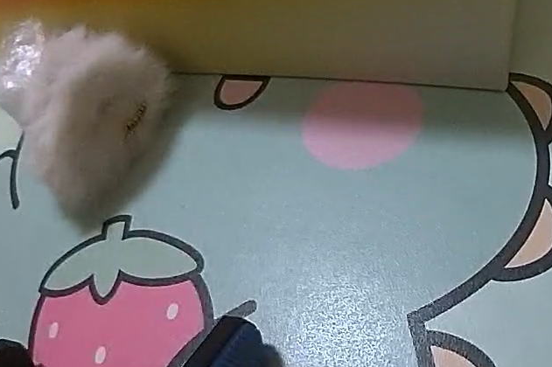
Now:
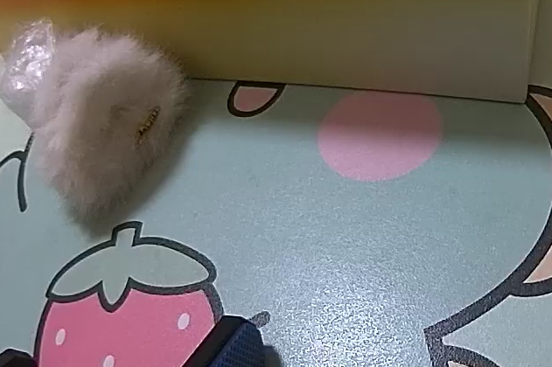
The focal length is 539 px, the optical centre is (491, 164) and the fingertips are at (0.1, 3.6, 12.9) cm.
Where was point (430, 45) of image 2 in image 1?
[408, 33]
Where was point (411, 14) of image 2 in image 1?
[387, 2]
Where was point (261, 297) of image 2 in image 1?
[247, 286]
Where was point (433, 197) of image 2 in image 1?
[415, 183]
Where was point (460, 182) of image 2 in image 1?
[441, 168]
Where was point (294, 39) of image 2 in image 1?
[277, 32]
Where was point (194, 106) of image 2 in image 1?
[180, 100]
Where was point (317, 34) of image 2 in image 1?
[297, 24]
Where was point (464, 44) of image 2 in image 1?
[440, 30]
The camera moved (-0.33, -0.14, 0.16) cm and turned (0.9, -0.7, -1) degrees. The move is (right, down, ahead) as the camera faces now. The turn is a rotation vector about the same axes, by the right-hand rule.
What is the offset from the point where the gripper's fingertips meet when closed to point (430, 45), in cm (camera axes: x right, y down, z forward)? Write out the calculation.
In image 1: (408, 33)
Lens distortion: too large to triangulate
Depth ≈ 14.1 cm
Right of the camera = (x − centre x) × depth / focal length = (430 − 491) × 14.1 / 539 = -1.6 cm
Down from the camera = (y − centre y) × depth / focal length = (45 − 164) × 14.1 / 539 = -3.1 cm
From the fingertips = (right, down, depth) − fingertips = (-1.6, -3.1, 14.1) − (0.1, 3.6, 12.9) = (-1.7, -6.7, 1.2) cm
Between the fingers? no
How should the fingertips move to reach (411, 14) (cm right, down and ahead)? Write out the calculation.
In image 1: (387, 2)
Lens distortion: too large to triangulate
Depth ≈ 13.2 cm
Right of the camera = (x − centre x) × depth / focal length = (411 − 491) × 13.2 / 539 = -2.0 cm
Down from the camera = (y − centre y) × depth / focal length = (14 − 164) × 13.2 / 539 = -3.7 cm
From the fingertips = (right, down, depth) − fingertips = (-2.0, -3.7, 13.2) − (0.1, 3.6, 12.9) = (-2.1, -7.3, 0.3) cm
Between the fingers? no
